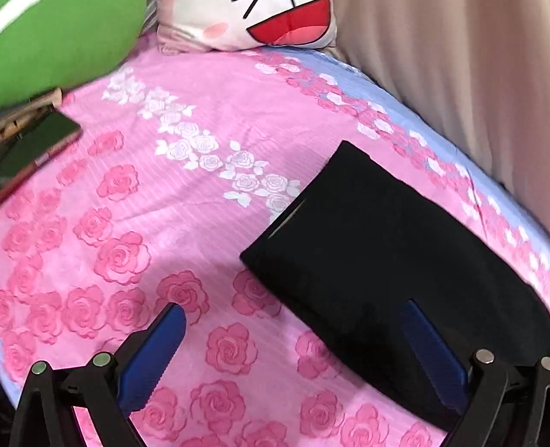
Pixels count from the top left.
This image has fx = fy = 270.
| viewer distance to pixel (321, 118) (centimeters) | 32.3 |
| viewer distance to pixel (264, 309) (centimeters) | 16.0 |
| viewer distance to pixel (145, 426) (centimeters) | 9.6 |
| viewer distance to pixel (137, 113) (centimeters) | 23.5 |
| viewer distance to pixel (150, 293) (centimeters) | 14.3 |
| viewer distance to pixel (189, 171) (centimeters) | 20.7 |
